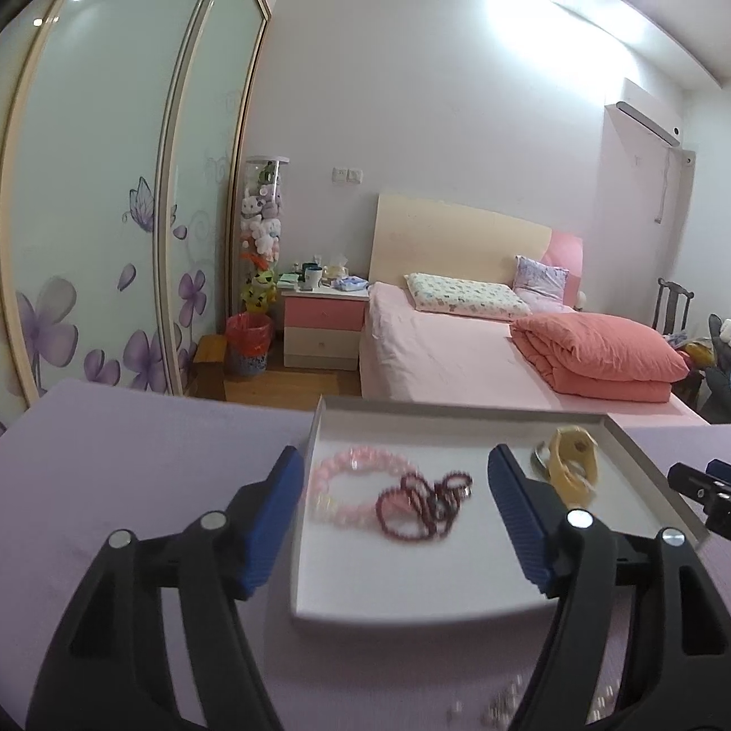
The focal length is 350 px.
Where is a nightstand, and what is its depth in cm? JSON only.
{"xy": [324, 321], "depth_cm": 184.0}
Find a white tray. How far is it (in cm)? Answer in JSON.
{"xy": [349, 574], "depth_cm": 18.6}
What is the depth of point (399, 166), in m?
1.841
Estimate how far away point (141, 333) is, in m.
1.038
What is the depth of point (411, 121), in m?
1.712
